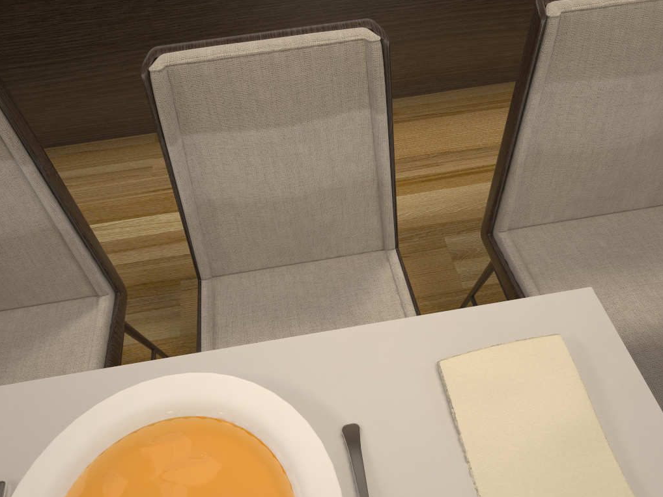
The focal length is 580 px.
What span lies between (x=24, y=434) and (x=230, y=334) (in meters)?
0.44

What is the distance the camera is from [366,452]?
0.60m

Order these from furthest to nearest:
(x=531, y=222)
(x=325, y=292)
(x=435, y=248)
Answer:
(x=435, y=248) > (x=531, y=222) > (x=325, y=292)

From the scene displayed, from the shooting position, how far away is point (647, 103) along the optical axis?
0.98 m

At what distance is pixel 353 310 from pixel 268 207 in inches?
9.6

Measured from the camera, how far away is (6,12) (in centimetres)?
174

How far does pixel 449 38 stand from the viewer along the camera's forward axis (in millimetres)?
2045

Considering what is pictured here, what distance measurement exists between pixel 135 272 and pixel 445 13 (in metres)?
1.34

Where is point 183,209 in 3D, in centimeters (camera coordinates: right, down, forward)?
(-25, -7, 99)

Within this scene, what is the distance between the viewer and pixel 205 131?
90 centimetres

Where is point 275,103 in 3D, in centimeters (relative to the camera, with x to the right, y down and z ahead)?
(-9, -22, 88)

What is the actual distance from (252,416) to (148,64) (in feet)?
1.72

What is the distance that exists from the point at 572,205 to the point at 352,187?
457mm

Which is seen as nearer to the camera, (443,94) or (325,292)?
(325,292)

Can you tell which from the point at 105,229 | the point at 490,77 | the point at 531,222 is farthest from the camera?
the point at 490,77

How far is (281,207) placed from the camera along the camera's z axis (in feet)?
3.33

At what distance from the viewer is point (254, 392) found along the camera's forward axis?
61cm

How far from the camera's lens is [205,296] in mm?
1086

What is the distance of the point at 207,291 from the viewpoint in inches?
43.1

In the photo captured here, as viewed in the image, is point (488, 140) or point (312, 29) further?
point (488, 140)

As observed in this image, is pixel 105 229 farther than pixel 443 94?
No

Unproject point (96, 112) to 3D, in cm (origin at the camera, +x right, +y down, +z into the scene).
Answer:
(-84, -49, 205)

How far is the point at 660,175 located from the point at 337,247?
2.12ft
